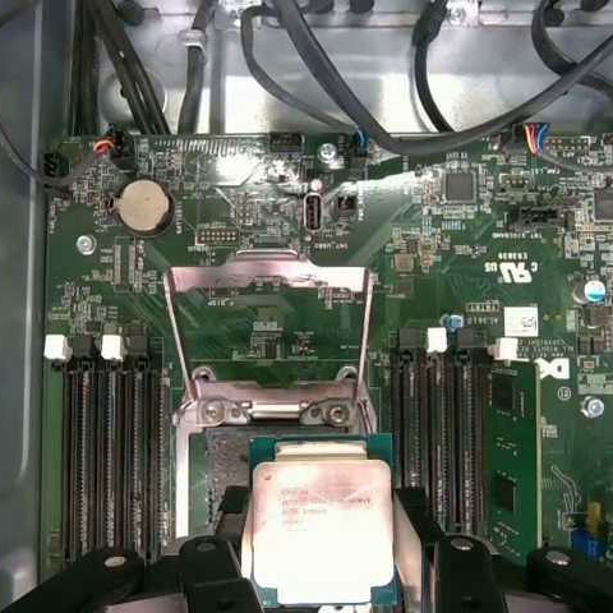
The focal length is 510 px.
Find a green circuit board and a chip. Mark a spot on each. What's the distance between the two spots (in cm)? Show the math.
Green circuit board: at (483, 235), depth ≈ 19.6 cm
Chip: at (608, 201), depth ≈ 19.5 cm
Offset across the image ≈ 5.1 cm
Depth offset = 19.6 - 19.5 = 0.1 cm
Distance = √(offset across the image² + depth offset²) = √(5.1² + 0.1²) = 5.1 cm
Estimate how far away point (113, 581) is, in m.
0.099
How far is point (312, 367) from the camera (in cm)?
19.4
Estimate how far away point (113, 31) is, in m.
0.208
